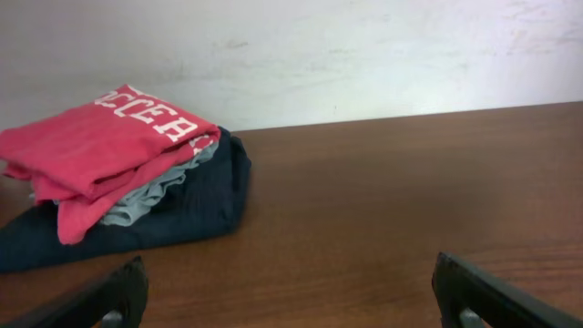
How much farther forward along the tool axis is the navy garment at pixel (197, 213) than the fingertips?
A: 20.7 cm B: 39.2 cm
A: 20.7 cm
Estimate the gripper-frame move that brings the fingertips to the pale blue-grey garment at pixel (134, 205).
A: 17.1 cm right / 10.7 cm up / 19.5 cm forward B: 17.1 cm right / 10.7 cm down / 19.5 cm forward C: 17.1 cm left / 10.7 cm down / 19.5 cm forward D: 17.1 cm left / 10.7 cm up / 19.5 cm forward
C: 17.1 cm left / 10.7 cm down / 19.5 cm forward
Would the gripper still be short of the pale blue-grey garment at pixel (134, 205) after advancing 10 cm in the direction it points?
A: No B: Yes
B: Yes
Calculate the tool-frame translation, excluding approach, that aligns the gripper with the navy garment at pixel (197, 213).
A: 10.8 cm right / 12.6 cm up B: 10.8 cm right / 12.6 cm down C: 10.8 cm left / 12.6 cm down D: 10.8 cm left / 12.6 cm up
C: 10.8 cm left / 12.6 cm down
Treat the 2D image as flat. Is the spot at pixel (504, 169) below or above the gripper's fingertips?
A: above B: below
A: above
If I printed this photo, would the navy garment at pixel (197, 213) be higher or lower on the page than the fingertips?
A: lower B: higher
B: higher
